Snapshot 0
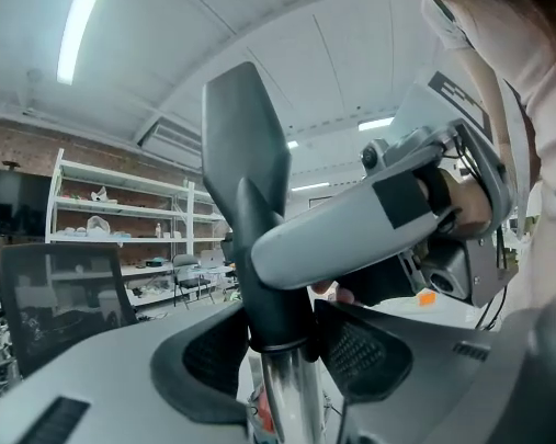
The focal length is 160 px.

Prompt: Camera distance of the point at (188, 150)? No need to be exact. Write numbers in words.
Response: Two hundred eighty-one centimetres.

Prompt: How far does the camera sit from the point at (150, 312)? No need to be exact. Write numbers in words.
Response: One hundred eighty-seven centimetres.

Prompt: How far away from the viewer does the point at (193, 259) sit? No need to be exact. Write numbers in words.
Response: Two hundred sixty-six centimetres.

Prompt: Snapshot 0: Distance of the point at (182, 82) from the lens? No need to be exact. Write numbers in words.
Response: One hundred fifty-three centimetres.

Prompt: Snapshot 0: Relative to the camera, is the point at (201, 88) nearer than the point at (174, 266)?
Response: Yes.

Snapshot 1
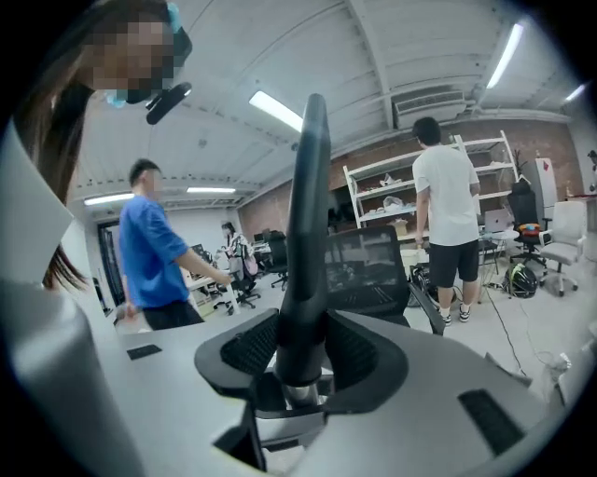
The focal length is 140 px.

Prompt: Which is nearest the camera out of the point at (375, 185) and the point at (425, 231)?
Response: The point at (425, 231).

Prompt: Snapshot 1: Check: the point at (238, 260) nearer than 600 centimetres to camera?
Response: Yes.

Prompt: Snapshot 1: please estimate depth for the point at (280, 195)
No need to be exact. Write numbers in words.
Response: Four hundred thirty-three centimetres.

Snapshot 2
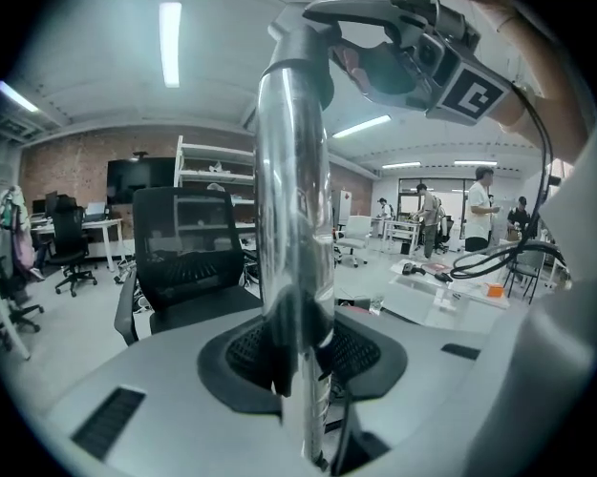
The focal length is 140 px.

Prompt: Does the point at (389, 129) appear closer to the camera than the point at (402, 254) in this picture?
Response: Yes.

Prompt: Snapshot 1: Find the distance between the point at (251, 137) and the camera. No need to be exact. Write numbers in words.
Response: Two hundred two centimetres.

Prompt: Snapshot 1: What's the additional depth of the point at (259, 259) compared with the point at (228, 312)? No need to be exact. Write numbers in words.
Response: Two hundred twelve centimetres.

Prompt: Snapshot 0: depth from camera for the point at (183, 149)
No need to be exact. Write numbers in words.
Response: Two hundred seventy-four centimetres.

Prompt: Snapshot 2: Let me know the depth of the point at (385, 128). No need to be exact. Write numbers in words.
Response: Two hundred sixty-three centimetres.

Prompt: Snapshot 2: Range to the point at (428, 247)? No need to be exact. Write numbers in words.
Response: Two hundred eighty centimetres.

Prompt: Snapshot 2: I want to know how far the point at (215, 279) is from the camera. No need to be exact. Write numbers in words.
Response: Sixty-eight centimetres.

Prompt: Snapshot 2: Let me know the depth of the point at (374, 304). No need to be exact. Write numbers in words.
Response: One hundred thirty-eight centimetres.

